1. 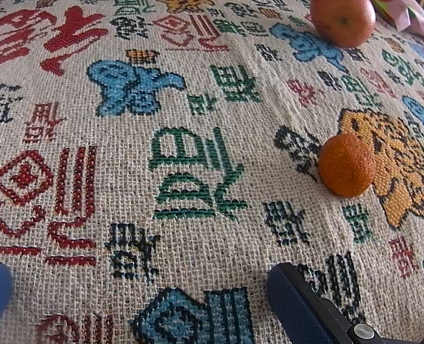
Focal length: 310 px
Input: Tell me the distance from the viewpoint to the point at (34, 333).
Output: 8.6cm
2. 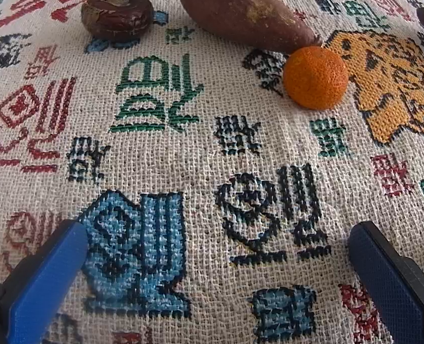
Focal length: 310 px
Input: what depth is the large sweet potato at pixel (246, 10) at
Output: 14.6cm
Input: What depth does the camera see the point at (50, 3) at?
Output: 21.1cm
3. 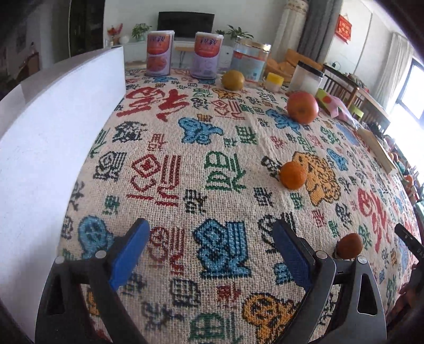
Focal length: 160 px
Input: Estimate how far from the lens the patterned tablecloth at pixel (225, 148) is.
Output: 20.0cm
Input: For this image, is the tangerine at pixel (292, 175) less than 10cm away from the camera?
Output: No
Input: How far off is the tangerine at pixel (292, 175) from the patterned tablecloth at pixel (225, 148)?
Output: 8.7cm
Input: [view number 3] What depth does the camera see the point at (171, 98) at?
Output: 26.5cm
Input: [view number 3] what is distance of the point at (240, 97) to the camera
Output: 31.3cm
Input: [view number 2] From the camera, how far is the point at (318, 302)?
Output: 10.2cm
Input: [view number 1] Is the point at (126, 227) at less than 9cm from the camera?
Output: No
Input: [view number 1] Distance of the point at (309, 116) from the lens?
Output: 19.1cm
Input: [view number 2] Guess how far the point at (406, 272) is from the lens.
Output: 7.5cm
